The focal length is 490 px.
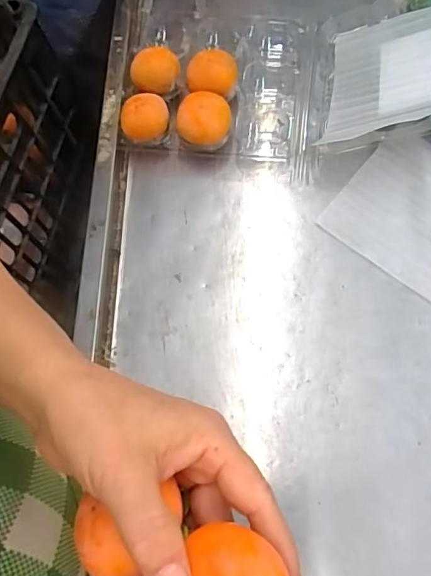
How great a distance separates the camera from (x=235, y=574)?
19.3 cm

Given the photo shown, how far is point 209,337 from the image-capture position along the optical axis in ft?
1.525

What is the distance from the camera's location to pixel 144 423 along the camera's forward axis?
0.222 m

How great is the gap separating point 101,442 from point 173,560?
5.4cm

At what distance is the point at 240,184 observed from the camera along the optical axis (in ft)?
1.744

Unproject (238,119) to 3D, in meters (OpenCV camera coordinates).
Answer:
(0.027, -0.184, 0.528)

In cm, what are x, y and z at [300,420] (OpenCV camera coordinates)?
(7.6, 11.6, 43.0)

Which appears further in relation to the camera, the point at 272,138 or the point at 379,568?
the point at 272,138

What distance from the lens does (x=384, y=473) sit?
0.404 meters

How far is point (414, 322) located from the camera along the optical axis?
1.469ft

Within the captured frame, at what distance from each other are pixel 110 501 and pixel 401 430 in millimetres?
298

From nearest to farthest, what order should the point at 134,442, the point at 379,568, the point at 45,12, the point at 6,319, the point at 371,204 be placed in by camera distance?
1. the point at 134,442
2. the point at 6,319
3. the point at 379,568
4. the point at 371,204
5. the point at 45,12

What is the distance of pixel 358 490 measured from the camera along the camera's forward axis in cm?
40.3

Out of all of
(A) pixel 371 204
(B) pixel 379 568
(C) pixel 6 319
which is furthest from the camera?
(A) pixel 371 204

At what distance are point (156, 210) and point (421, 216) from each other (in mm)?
275

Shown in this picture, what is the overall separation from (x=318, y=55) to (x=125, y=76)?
0.225 metres

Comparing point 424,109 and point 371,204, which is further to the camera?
point 371,204

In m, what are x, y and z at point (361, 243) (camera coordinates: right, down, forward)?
(0.148, -0.045, 0.483)

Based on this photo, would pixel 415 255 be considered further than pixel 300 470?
Yes

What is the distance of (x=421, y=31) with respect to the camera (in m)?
0.501

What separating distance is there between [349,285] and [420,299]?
68mm

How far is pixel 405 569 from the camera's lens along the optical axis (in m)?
0.379

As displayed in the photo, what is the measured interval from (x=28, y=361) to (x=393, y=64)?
1.560 ft
